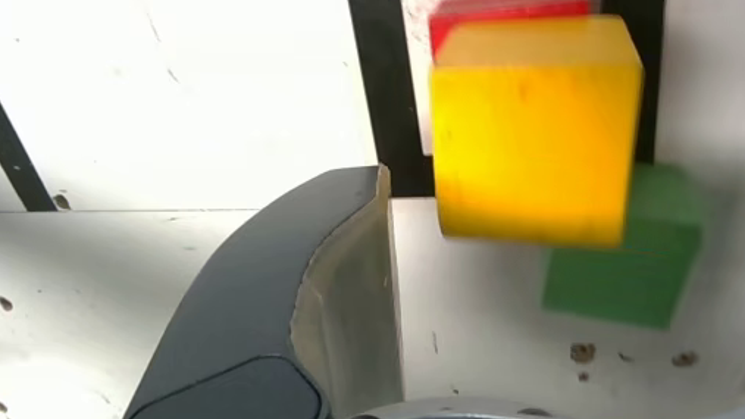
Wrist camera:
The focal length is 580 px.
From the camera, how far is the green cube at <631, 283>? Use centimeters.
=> About 22.1 centimeters
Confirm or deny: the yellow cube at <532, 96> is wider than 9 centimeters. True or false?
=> False
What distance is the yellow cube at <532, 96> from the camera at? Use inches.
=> About 4.6 inches
